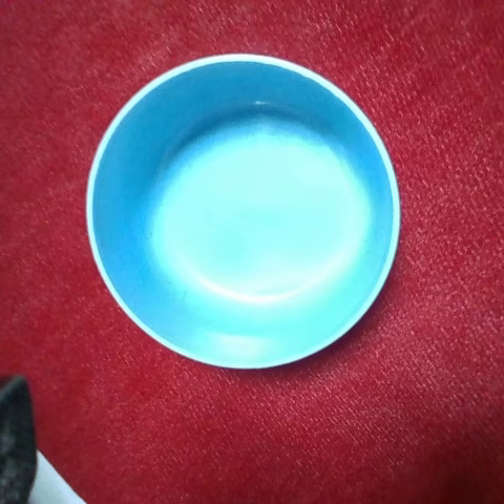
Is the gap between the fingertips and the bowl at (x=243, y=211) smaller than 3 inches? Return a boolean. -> false
